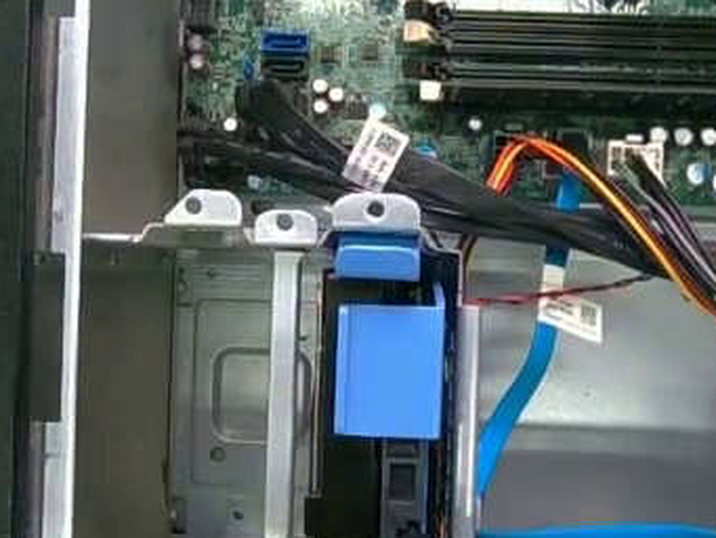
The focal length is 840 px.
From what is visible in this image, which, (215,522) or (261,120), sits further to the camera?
(215,522)

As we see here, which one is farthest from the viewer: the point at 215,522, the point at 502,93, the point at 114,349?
the point at 215,522

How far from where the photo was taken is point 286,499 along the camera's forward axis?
170 mm

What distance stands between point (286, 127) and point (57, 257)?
0.352 ft

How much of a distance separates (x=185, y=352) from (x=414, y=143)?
117 mm

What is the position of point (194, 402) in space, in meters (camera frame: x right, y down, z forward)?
(-0.062, 0.051, 0.320)

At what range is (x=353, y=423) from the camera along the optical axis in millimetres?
166

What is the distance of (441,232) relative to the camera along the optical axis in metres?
0.252

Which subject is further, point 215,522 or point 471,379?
point 215,522

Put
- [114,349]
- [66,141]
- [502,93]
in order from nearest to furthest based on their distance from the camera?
[66,141], [114,349], [502,93]

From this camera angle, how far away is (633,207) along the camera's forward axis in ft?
0.821

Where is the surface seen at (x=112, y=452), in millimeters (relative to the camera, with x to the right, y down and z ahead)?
(-71, 53, 242)

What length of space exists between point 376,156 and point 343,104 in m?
0.075

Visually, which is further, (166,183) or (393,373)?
(166,183)

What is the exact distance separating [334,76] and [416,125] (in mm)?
35

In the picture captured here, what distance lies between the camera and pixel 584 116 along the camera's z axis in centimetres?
29.7

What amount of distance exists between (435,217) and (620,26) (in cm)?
11.3

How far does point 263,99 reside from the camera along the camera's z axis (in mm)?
257

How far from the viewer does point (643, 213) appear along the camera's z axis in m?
0.258

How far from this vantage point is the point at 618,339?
322 millimetres

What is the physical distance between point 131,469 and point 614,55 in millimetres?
216

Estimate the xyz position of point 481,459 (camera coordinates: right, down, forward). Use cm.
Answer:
(3.7, 5.7, 25.0)

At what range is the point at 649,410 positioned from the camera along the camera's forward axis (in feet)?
1.054
